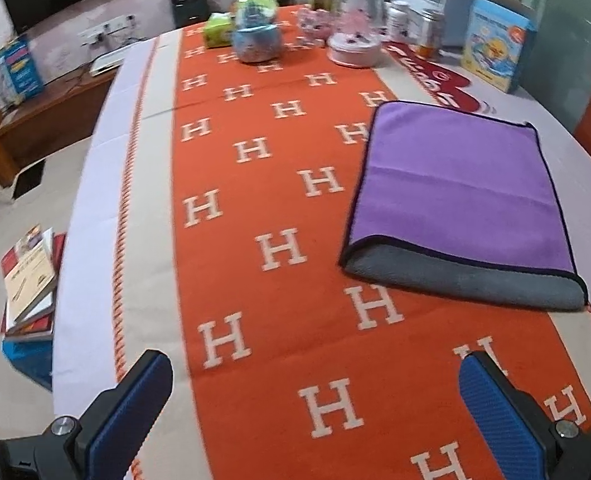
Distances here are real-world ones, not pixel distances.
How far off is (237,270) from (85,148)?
203.5 centimetres

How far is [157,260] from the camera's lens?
1.236ft

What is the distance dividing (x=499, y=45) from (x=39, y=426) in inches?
72.02

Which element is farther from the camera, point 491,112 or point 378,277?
point 491,112

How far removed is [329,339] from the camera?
31.1cm

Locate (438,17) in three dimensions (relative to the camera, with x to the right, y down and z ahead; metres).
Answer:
(0.283, -0.459, 0.548)

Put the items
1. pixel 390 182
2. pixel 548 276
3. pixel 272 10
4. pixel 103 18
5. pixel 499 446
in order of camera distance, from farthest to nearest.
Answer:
1. pixel 103 18
2. pixel 272 10
3. pixel 390 182
4. pixel 548 276
5. pixel 499 446

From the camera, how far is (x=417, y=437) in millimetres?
249

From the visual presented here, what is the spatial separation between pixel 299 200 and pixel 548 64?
78.0cm

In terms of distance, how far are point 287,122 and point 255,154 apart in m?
0.083

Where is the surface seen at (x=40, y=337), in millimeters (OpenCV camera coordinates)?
(-556, 200, 568)

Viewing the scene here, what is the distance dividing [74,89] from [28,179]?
680 mm

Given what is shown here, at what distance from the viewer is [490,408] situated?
8.4 cm

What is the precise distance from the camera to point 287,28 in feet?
2.492

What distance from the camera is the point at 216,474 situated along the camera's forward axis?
0.242 m

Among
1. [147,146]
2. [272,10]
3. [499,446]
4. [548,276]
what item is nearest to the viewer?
[499,446]

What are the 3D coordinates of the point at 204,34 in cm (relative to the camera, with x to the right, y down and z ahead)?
(-21.8, -48.4, 68.2)

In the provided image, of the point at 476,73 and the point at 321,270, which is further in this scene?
the point at 476,73

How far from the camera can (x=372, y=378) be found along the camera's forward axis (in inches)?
11.22

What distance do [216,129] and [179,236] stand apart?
0.207 meters

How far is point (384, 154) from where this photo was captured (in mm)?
444

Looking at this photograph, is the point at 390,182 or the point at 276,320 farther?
the point at 390,182

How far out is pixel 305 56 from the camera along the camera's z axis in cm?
64.6
